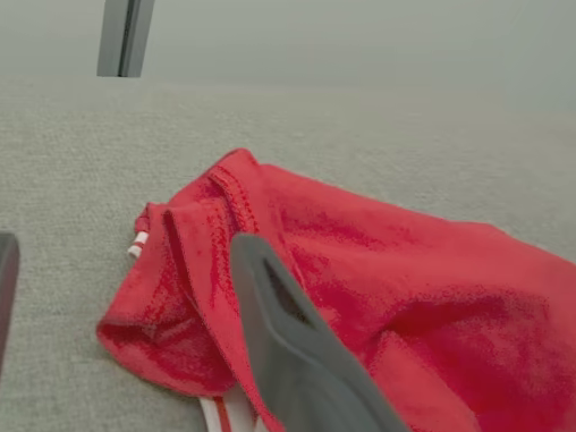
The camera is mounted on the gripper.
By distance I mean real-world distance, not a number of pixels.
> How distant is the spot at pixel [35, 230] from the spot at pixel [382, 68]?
761 mm
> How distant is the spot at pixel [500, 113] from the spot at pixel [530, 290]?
418 mm
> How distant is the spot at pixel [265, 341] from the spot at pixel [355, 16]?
810 mm
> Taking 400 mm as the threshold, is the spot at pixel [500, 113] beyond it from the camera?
Yes
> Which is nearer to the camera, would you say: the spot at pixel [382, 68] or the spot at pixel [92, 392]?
The spot at pixel [92, 392]
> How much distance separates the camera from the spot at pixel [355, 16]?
830 mm
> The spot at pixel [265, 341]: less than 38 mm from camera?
No
